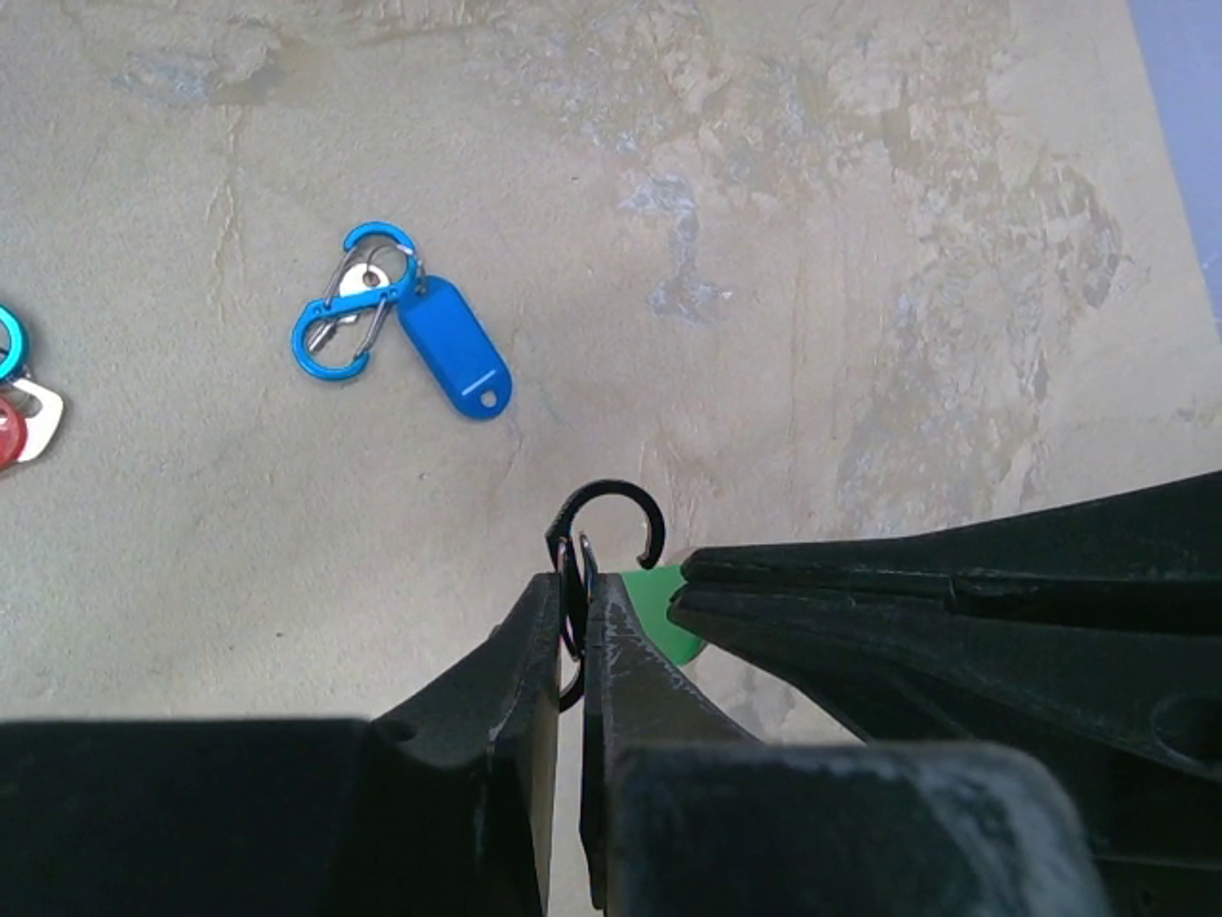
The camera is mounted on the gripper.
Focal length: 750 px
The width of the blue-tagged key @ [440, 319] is 2.2 cm.
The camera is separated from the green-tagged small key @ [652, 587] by 14.6 cm.
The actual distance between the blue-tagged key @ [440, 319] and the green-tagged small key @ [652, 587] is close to 12.6 cm.
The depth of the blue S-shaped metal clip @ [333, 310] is 21.9 cm.
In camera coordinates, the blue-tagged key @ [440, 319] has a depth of 23.1 cm.
